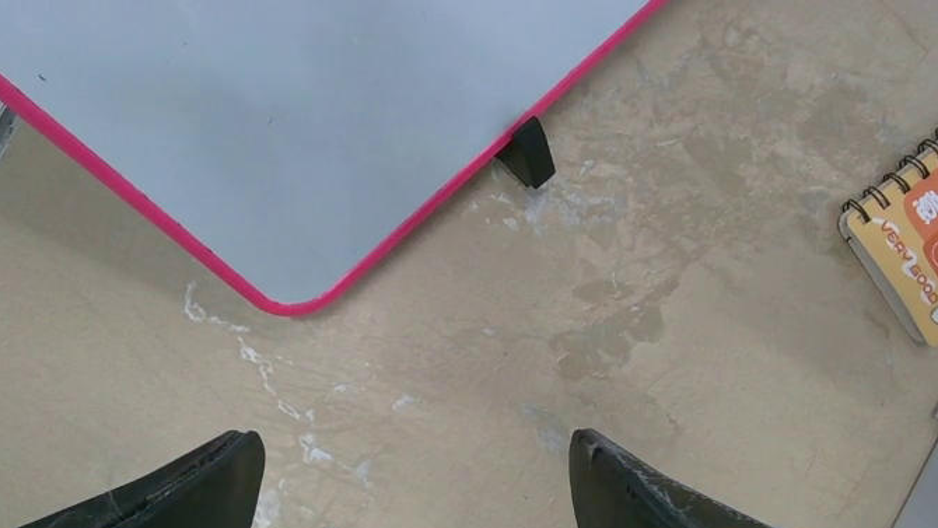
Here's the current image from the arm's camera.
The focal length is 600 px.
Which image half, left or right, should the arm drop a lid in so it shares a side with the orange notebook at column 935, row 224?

right

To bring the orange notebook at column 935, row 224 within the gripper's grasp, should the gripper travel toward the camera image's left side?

no

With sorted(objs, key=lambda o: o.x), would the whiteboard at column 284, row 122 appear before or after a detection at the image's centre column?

before

